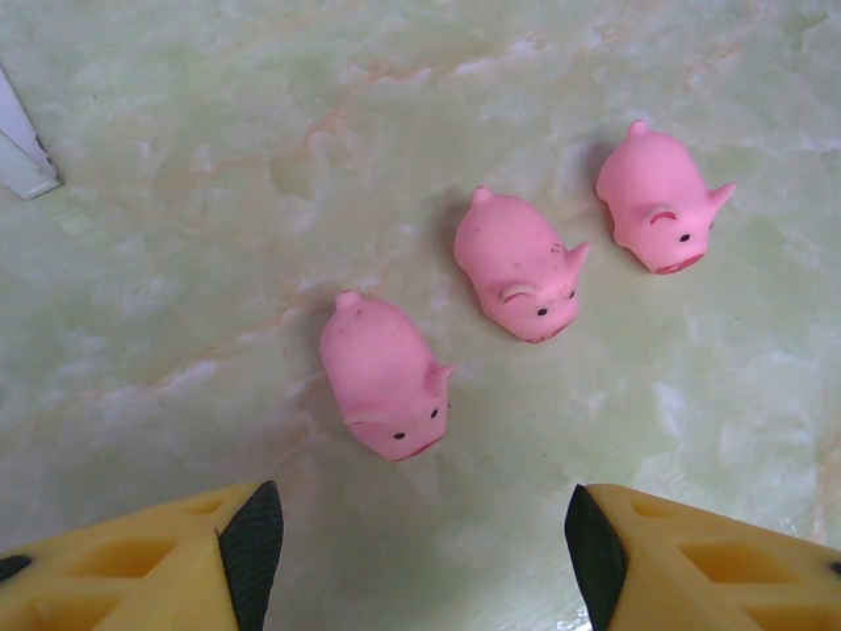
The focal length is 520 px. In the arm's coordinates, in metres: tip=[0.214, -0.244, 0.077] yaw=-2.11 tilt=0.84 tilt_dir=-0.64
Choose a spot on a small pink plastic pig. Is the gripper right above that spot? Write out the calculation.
Small pink plastic pig: at (652, 187)
Where the gripper would land: (404, 480)
Error right in the image ≈ 0.076 m
Error up in the image ≈ 0.090 m
Image right, in the arm's axes = (cos(yaw), sin(yaw)) = (cos(-2.11), sin(-2.11)) = (-0.513, -0.858)
Image up, in the arm's axes = (-sin(yaw), cos(yaw)) = (0.858, -0.513)
Move = error right · image right + error up · image up = 0.076 · (-0.513, -0.858) + 0.090 · (0.858, -0.513) = (0.038, -0.111) m
New position = tip + move = (0.214, -0.244) + (0.038, -0.111) = (0.252, -0.355) m
Length of the move = √(0.038² + (-0.111)²) = 0.117 m
Lined up (within 0.02 m)? 0.117 ≥ 0.02, so no
